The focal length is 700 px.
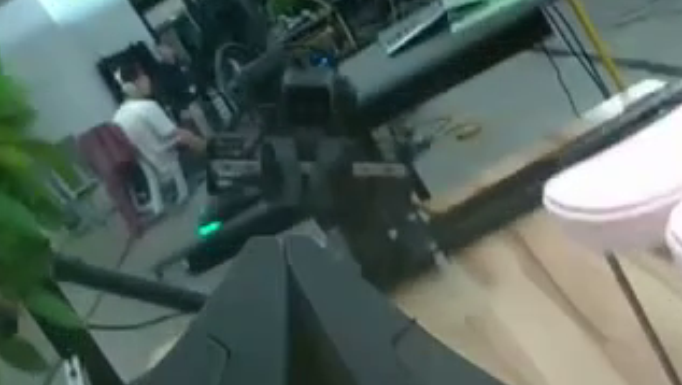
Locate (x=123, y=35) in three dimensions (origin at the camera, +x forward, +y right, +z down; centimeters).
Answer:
(430.1, -139.9, -101.1)

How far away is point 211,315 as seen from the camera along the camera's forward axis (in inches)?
3.07

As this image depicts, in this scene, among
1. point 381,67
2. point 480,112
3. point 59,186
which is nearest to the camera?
point 59,186

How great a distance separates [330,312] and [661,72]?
3465 mm

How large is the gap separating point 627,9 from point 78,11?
10.856 ft

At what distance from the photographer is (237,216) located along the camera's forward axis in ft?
3.806

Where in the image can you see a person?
(151, 136)

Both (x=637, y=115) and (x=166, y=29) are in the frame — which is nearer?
(x=637, y=115)

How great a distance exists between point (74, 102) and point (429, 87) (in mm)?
3693

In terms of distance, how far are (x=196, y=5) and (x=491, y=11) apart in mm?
3633

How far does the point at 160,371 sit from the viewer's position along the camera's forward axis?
0.214ft

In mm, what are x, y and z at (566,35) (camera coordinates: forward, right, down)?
(1116, 336, -240)

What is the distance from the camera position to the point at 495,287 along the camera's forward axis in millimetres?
705

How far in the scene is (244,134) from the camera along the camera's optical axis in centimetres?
64.0

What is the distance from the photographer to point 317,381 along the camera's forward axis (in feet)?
0.268

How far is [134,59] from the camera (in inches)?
169.80

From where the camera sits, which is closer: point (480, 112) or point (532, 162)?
point (532, 162)

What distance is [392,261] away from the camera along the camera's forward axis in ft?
2.655
